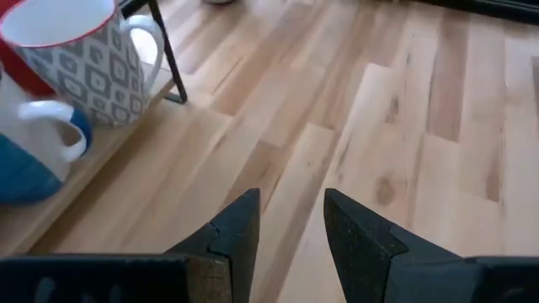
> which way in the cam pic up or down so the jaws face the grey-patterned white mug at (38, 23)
up
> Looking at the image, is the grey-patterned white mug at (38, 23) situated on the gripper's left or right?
left
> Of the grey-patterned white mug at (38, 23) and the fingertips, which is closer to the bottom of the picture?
the fingertips
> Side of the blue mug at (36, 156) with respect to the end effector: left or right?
left
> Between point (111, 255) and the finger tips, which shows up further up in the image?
the finger tips
